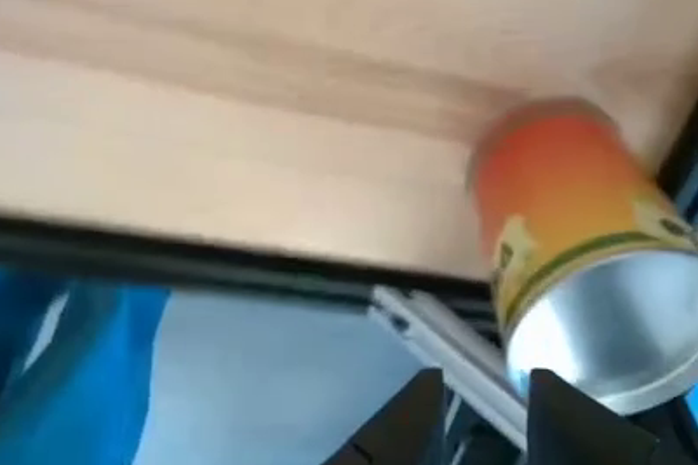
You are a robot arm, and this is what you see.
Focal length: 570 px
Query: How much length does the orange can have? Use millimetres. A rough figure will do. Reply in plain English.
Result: The estimate for the length of the orange can is 118 mm.
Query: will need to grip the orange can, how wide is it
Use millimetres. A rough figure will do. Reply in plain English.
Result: In reality, the orange can is 68 mm wide.
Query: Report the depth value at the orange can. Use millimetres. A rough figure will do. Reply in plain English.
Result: In this image, the depth of the orange can is roughly 157 mm.
